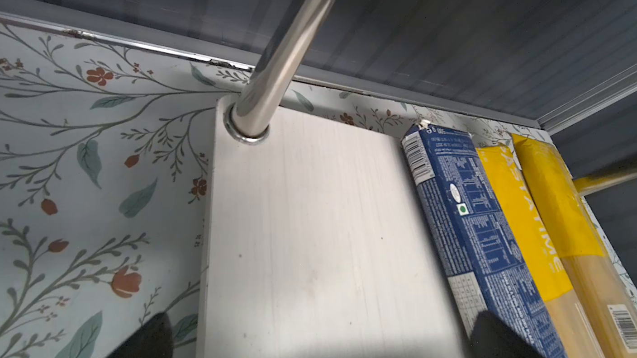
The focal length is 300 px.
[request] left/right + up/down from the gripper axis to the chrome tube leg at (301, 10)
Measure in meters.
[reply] Move 0.009 m to the left and 0.081 m up.
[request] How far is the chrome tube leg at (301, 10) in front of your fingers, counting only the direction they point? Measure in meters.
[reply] 0.077 m ahead.
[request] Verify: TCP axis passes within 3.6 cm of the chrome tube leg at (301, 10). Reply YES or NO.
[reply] NO
